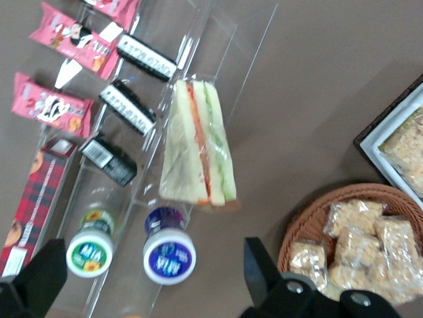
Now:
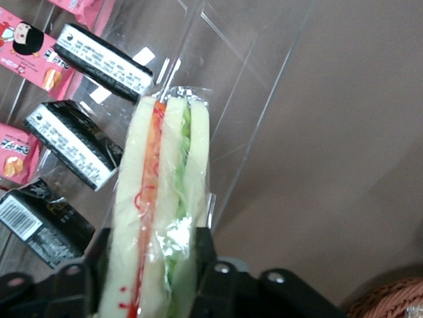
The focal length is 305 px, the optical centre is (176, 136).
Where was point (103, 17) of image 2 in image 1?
[129, 16]
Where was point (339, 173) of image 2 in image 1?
[292, 122]
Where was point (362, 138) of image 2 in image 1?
[308, 97]
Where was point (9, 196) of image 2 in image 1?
[91, 141]
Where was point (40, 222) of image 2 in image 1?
[110, 156]
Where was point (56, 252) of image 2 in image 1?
[121, 174]
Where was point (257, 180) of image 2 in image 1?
[236, 128]
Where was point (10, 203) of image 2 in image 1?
[92, 145]
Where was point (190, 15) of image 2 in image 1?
[189, 10]
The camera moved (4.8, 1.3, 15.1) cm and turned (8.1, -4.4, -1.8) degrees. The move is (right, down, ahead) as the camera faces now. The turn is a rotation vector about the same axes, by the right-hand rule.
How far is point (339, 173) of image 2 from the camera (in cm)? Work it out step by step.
In image 1: (292, 122)
Lens distortion: small
Corrected for the turn = (292, 122) rotated by (-8.1, 4.4, 1.8) degrees = (320, 170)
Parallax in x = 320 - 339 = -19 px
Pixels from centre = 320 - 176 = 144 px
Depth = (focal length × move right - pixels from centre × move ahead) / parallax = (305 × 4.8 - 144 × 15.1) / (-19) = (1464 - 2174.4) / (-19) = -710.4 / (-19) = 37.4 cm
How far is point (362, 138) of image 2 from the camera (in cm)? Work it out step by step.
In image 1: (308, 97)
Lens distortion: small
Corrected for the turn = (308, 97) rotated by (-8.1, 4.4, 1.8) degrees = (336, 144)
Parallax in x = 336 - 362 = -26 px
Pixels from centre = 336 - 176 = 160 px
Depth = (focal length × move right - pixels from centre × move ahead) / parallax = (305 × 4.8 - 160 × 15.1) / (-26) = (1464 - 2416) / (-26) = -952 / (-26) = 36.6 cm
